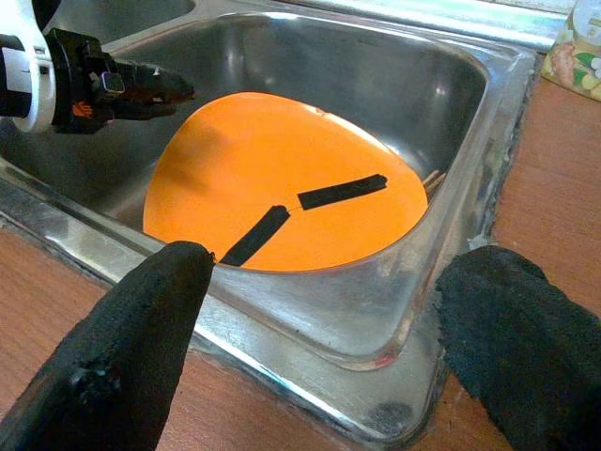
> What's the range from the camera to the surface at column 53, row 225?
About 19.8 centimeters from the camera.
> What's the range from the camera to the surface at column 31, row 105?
About 23.2 centimeters from the camera.
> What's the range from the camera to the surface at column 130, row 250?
About 18.4 centimeters from the camera.
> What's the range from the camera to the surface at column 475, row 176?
About 23.0 centimeters from the camera.
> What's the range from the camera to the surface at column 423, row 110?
About 41.8 centimeters from the camera.
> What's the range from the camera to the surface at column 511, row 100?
About 30.8 centimeters from the camera.
